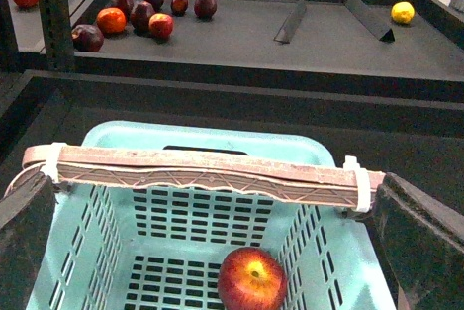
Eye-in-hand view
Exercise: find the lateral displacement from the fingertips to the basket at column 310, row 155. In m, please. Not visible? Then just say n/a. right 0.144 m
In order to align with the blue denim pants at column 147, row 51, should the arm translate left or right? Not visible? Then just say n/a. n/a
